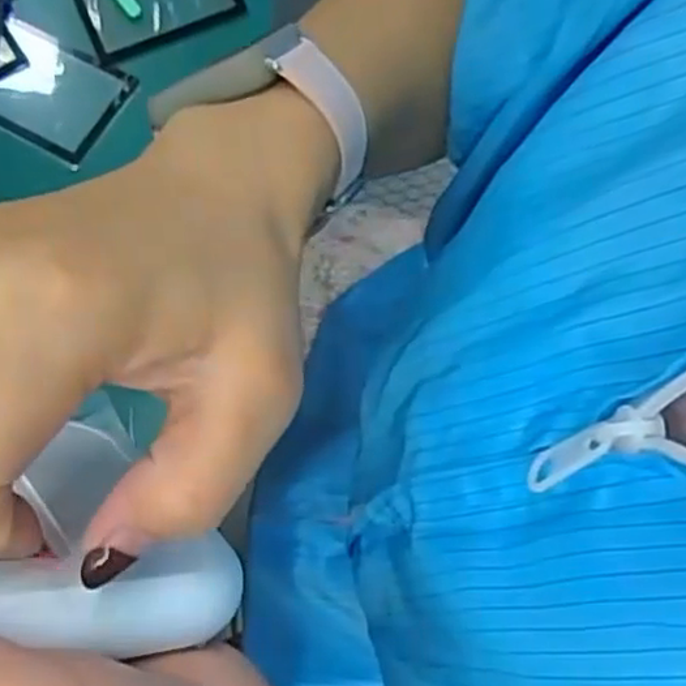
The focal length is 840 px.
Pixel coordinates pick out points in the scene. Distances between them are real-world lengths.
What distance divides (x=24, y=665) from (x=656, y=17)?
0.657 ft

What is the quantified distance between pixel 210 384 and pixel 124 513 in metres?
0.032

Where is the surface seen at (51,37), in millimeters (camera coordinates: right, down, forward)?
(-154, -160, 438)

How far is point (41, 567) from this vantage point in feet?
0.581

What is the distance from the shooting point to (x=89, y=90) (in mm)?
433

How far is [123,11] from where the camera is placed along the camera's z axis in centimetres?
45.1

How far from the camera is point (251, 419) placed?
175 mm

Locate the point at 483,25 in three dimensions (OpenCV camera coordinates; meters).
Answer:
(0.042, -0.098, 0.282)

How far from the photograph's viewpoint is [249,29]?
45.5cm

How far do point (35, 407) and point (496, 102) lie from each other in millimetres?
189

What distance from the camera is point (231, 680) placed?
0.197 m

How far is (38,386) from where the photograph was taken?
15.2 centimetres

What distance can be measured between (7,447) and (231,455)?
0.152 ft

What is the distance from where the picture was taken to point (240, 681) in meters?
0.198

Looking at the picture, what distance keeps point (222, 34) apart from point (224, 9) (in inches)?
0.57

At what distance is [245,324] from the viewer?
179 millimetres

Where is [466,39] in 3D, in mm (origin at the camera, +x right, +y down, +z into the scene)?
(38, -97, 291)

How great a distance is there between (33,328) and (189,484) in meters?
0.045
